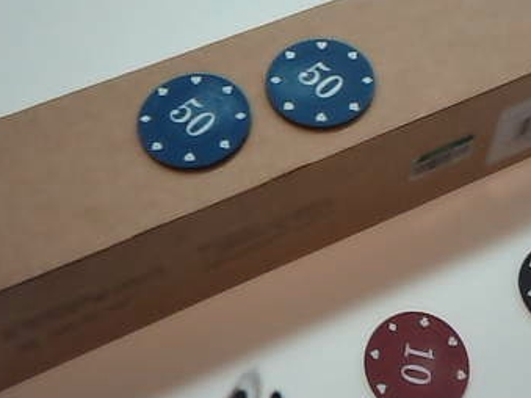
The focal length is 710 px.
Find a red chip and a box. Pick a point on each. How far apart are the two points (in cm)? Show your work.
Red chip: pixel (415, 361), depth ≈ 26.4 cm
Box: pixel (22, 240), depth ≈ 22.1 cm
Difference in the image plane ≈ 13.7 cm
Depth difference = 26.4 − 22.1 = 4.3 cm
Total distance = √(difference in the image plane² + depth difference²) = √(13.7² + 4.3²) = 14.4 cm
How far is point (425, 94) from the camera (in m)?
0.25
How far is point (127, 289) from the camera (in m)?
0.24
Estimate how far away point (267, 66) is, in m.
0.26
